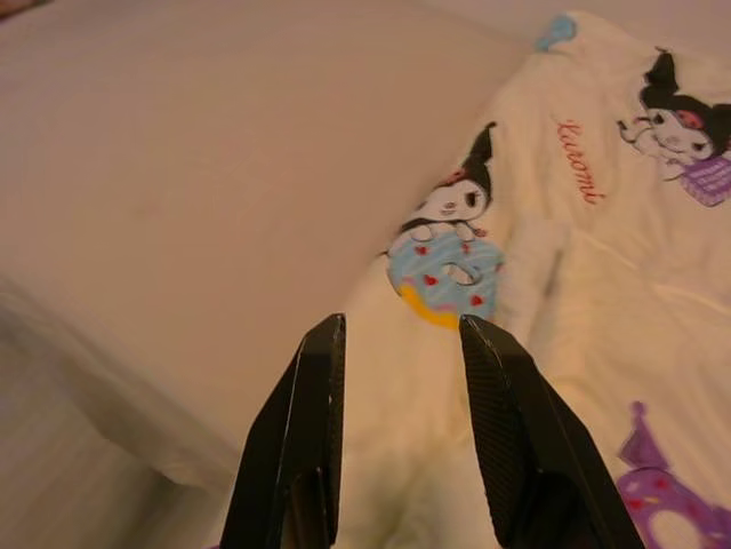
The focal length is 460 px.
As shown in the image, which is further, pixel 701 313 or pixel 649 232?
pixel 649 232

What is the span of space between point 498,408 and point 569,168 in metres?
0.575

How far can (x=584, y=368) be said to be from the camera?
361 millimetres

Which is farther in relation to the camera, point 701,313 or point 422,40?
point 422,40

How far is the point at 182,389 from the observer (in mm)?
418

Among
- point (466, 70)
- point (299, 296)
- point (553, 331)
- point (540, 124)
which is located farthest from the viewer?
point (466, 70)

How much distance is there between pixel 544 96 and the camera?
0.660 metres

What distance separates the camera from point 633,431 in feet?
1.115

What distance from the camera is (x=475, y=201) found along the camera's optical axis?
51.5 centimetres

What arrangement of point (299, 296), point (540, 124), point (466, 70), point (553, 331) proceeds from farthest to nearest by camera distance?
point (466, 70) > point (540, 124) > point (299, 296) > point (553, 331)

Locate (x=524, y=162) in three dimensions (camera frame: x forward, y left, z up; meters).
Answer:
(0.571, -0.197, 0.133)

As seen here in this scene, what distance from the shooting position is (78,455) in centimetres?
83.5

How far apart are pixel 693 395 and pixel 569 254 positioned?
14.6 centimetres

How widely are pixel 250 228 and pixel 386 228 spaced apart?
0.498 feet

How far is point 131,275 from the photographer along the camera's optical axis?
48.0 centimetres

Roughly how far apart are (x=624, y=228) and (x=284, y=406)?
575mm

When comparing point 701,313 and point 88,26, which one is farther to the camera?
point 88,26

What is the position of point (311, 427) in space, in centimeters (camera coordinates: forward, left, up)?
(7.5, 0.8, -2.5)

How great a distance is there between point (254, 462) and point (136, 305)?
441 mm

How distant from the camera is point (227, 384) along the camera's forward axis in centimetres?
41.9

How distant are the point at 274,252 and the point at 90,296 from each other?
18.5 centimetres

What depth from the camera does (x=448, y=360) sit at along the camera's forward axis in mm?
420

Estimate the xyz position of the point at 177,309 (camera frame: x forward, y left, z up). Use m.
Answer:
(0.460, 0.182, -0.037)
